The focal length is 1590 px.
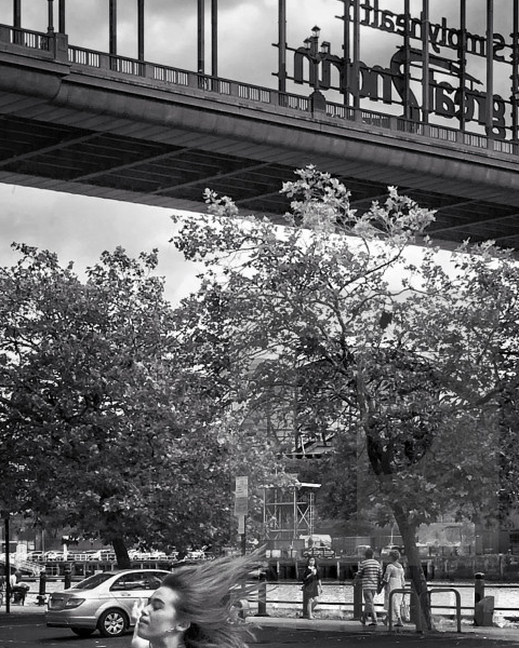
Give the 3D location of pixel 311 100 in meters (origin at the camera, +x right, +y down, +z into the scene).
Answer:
(1.87, -7.86, 56.46)

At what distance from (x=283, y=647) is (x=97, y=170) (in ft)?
128

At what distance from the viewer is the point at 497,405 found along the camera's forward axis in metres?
30.1

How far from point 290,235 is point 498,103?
42907 mm

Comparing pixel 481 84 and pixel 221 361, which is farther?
pixel 481 84

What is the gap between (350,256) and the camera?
101 ft

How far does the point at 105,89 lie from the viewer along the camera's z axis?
5156cm

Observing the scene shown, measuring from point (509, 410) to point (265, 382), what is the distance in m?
4.78

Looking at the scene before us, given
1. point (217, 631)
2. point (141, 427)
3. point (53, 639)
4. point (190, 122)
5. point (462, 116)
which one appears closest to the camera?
point (217, 631)

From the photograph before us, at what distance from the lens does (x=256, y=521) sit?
6980cm

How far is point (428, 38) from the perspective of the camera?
64.6m

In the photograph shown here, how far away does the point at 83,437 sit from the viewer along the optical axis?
42.8m

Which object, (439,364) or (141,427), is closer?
(439,364)

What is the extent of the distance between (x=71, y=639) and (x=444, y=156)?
33.7 meters

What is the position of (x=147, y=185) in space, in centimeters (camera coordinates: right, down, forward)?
(-448, -558, 6480)

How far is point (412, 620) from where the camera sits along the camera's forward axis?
31748 mm

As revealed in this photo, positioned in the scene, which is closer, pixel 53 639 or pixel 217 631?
pixel 217 631

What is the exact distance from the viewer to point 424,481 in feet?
98.6

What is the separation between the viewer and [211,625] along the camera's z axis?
5102mm

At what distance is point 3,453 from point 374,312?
16.3 meters

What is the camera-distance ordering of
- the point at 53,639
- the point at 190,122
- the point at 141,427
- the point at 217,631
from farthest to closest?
the point at 190,122 > the point at 141,427 > the point at 53,639 > the point at 217,631

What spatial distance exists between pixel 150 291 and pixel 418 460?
1560 centimetres

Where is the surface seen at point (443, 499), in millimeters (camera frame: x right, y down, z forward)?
(3535, 3371, 30196)
